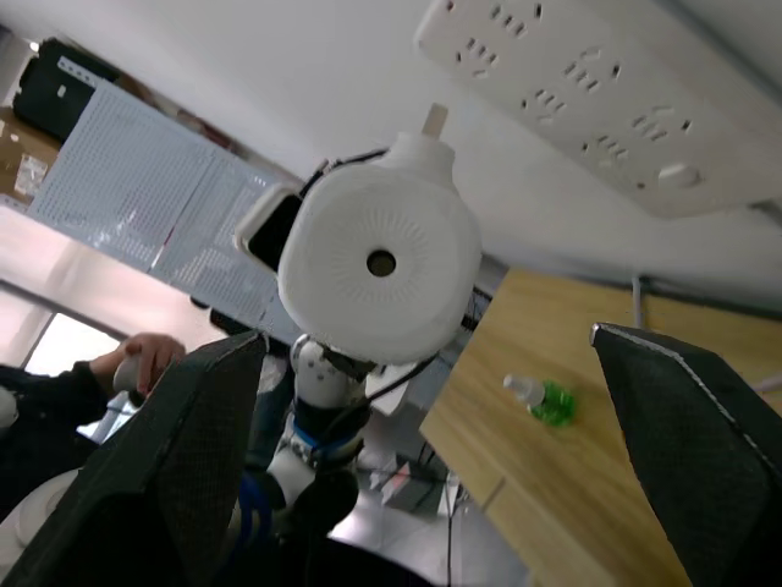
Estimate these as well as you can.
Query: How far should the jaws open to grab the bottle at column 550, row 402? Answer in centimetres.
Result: 4.6 centimetres
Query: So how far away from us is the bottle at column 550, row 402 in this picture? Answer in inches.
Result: I'd say 21.8 inches.
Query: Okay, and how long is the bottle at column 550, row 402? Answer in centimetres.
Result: Somewhere around 8.8 centimetres.
